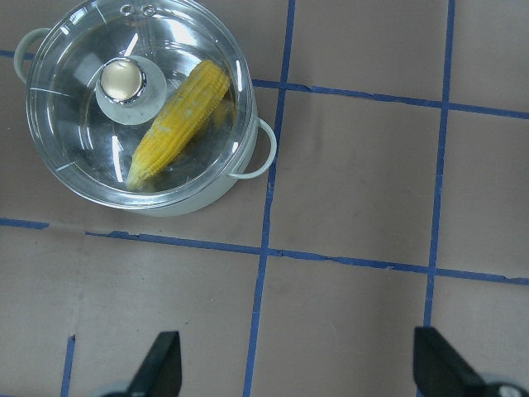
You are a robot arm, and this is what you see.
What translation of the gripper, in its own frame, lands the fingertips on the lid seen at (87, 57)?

left 222mm; up 189mm; forward 309mm

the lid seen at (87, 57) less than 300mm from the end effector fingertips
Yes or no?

no

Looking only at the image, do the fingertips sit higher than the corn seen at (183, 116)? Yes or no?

no

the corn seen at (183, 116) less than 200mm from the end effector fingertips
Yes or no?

no

